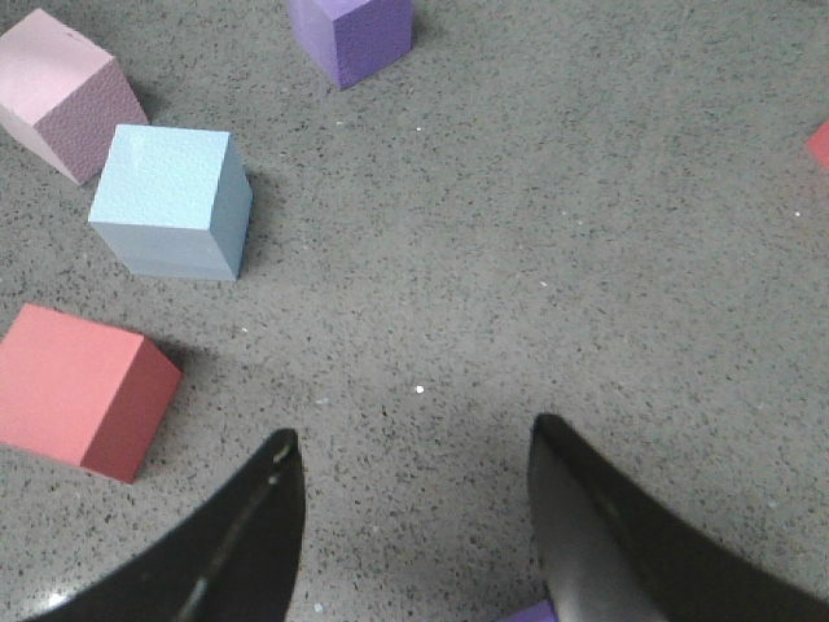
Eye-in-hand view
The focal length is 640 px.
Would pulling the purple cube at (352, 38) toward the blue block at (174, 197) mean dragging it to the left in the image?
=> Yes.
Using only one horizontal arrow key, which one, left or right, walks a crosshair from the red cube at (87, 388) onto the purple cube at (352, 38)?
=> Right.
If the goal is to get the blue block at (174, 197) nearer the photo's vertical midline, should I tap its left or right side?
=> Left.
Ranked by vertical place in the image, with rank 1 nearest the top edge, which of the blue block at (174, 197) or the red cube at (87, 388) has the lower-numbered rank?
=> The blue block.
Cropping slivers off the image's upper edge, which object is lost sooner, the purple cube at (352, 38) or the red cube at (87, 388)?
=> The purple cube.
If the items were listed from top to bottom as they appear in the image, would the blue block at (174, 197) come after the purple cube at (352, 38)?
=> Yes.
